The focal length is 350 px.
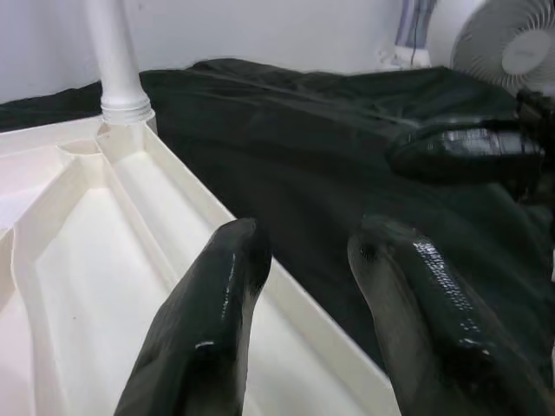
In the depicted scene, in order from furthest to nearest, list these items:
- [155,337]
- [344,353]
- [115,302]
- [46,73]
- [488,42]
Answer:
[488,42], [46,73], [115,302], [344,353], [155,337]

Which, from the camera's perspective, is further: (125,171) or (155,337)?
(125,171)

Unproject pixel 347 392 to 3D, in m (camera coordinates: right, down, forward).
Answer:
(0.030, 0.080, 0.151)

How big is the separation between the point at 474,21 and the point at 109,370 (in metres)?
0.701

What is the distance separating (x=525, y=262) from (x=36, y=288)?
0.324 m

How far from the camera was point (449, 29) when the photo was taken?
0.616 metres

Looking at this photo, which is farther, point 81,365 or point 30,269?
point 30,269

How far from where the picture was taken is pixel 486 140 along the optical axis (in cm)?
17.4

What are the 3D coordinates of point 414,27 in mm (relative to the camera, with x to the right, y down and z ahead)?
(418, -549, 1069)

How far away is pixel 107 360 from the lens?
0.548ft

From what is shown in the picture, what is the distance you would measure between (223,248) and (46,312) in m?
0.166

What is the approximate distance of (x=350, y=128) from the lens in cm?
41.8

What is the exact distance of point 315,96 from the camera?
505 mm

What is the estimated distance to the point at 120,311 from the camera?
19.0 centimetres

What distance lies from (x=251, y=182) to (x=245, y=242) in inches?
9.15

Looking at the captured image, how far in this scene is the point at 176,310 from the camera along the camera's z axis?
0.204 feet

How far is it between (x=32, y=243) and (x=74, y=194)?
5.9 centimetres

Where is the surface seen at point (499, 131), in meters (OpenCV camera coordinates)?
(0.111, -0.038, 0.175)

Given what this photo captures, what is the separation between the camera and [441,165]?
0.180 metres

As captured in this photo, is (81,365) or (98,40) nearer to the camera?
(81,365)

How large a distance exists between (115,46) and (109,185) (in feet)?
0.411

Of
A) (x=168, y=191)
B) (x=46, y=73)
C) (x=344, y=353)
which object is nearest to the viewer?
(x=344, y=353)

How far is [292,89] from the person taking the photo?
525 mm
